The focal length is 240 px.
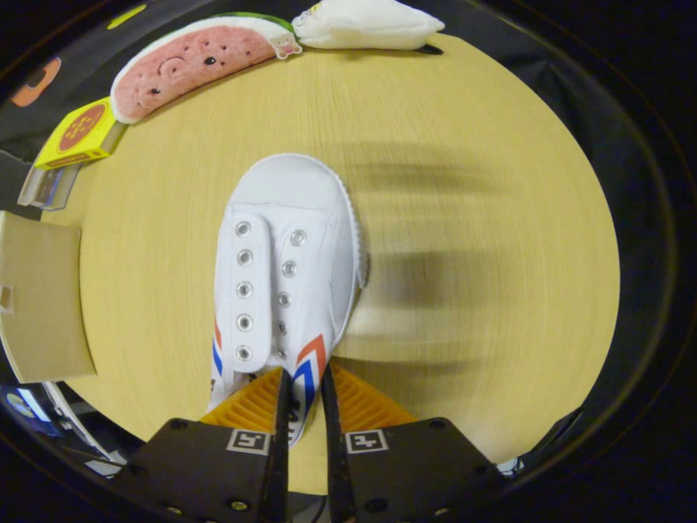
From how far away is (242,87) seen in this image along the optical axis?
7.97 inches

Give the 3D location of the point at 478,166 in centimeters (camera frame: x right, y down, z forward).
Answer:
(11.4, -9.1, 17.0)

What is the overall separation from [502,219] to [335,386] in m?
0.18

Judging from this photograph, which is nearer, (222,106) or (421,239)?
(421,239)

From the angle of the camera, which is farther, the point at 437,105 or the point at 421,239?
the point at 437,105

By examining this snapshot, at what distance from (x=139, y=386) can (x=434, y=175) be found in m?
0.37

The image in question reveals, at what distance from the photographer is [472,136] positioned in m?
0.17

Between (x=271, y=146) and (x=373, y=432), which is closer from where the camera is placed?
(x=373, y=432)

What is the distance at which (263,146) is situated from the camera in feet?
0.60

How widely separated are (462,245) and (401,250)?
4.7cm

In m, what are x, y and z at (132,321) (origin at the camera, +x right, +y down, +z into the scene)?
(-0.213, 0.070, 0.163)

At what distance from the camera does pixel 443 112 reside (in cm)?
18.1

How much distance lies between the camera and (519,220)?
0.16m

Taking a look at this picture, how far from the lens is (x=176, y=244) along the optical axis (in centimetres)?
17.2

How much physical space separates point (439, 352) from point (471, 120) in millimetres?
242

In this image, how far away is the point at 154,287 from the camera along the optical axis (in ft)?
0.55

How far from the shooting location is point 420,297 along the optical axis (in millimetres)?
157
